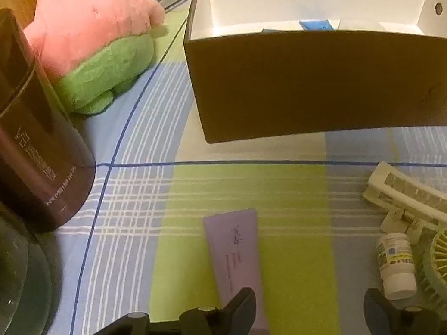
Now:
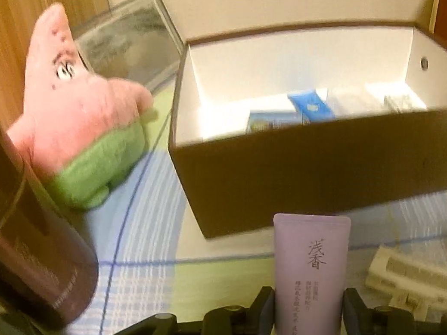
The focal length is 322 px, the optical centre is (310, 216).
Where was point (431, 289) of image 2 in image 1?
[427, 209]
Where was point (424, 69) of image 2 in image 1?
[438, 14]
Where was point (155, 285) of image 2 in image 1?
[152, 185]
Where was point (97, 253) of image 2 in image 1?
[95, 156]
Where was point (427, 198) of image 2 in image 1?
[429, 129]
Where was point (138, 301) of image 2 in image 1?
[133, 200]
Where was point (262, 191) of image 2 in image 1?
[269, 95]
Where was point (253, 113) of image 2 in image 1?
[266, 31]
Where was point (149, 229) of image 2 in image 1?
[151, 133]
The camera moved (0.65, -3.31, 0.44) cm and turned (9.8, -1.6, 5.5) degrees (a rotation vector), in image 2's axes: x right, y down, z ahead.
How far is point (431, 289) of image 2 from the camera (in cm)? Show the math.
In image 1: (427, 209)
Lens distortion: too large to triangulate
Depth by eye ≈ 24.8 cm
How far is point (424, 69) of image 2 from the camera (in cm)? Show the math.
In image 1: (438, 14)
Lens distortion: too large to triangulate
Depth by eye ≈ 43.2 cm
